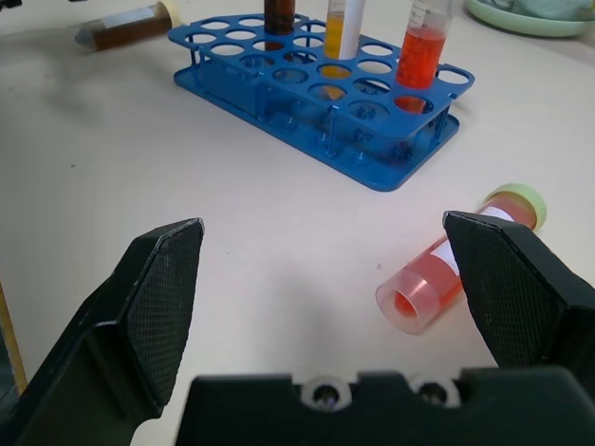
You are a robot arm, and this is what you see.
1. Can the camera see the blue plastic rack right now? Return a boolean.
true
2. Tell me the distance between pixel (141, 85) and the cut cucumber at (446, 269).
I can't spot any cut cucumber.
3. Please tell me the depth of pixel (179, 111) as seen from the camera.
31.5 cm
